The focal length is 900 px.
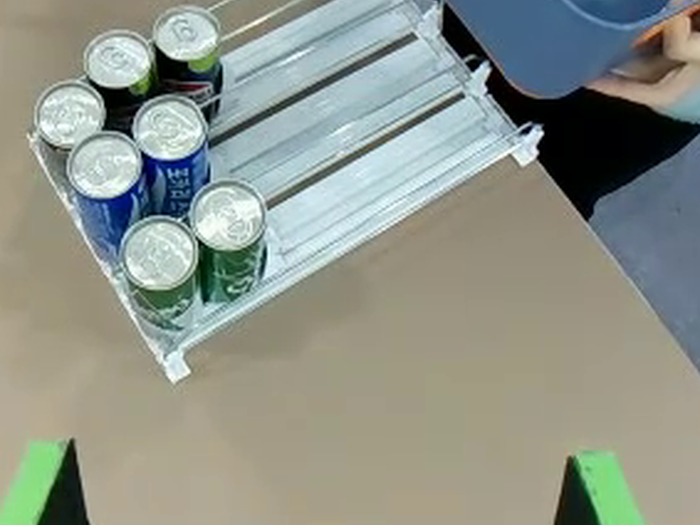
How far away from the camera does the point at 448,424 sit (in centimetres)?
70.1

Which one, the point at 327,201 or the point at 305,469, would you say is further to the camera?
the point at 327,201

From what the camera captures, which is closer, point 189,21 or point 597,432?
point 189,21

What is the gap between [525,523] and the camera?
0.681 metres

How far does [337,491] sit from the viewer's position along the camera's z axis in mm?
672

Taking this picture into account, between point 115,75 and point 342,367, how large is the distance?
287 mm

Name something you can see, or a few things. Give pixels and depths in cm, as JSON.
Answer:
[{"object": "dispenser", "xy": [369, 100], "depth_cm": 78.6}]

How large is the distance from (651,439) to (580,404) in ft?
0.236

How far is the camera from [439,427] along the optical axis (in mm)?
699

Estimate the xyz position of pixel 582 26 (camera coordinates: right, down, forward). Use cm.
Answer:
(13.6, -13.6, 49.2)

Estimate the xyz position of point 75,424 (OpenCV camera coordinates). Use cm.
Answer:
(-21.3, 12.8, 66.4)

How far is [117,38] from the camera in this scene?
0.642 meters

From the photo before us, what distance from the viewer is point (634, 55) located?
0.555 metres

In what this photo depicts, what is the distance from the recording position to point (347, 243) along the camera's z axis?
28.94 inches

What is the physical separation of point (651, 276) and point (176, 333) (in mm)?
1360

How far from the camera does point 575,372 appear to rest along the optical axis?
0.727m

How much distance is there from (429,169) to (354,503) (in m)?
0.292

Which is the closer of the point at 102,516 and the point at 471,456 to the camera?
the point at 102,516
